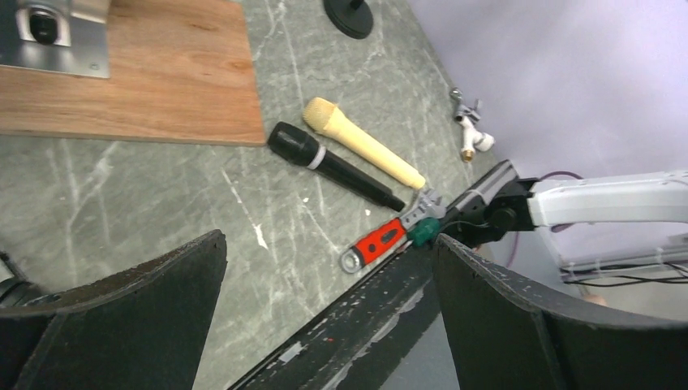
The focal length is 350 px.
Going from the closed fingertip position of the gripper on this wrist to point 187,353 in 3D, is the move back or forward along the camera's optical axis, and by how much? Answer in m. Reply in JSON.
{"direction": "back", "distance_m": 0.037}

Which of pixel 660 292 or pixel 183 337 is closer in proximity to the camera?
pixel 183 337

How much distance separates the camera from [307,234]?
467mm

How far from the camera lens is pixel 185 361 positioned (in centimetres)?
11.1

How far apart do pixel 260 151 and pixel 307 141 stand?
6.3cm

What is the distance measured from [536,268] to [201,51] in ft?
2.480

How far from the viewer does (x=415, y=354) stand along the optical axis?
19.71 inches

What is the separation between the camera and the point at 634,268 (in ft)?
2.331

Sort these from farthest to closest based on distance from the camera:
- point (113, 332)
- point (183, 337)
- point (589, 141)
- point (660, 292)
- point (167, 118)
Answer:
point (660, 292) → point (589, 141) → point (167, 118) → point (183, 337) → point (113, 332)

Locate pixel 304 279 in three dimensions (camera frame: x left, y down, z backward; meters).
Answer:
(0.049, 0.105, -0.445)

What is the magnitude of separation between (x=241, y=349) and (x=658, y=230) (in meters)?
0.796

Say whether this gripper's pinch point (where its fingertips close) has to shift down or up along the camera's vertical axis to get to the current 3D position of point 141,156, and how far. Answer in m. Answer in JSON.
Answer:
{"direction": "up", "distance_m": 0.062}

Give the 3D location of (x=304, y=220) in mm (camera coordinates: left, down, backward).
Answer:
(52, 31, -472)

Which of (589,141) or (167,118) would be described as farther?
(589,141)

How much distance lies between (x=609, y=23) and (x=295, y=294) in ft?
2.299

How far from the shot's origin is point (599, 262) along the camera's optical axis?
0.762 metres

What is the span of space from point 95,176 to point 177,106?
4.58 inches

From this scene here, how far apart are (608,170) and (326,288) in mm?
632

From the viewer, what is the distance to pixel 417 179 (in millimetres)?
586

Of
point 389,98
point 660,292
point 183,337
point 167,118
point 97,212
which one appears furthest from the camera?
point 660,292

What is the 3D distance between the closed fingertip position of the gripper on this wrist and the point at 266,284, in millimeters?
292

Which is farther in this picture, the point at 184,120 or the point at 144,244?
the point at 184,120

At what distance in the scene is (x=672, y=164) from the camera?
0.627 m

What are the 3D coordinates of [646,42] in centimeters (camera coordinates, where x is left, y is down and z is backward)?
(-51.3, -26.1, -58.7)

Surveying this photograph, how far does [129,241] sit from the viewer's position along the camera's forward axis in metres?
0.349

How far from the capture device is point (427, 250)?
1.914 feet

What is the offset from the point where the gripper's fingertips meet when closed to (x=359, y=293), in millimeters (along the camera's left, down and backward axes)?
(-29, 115, -333)
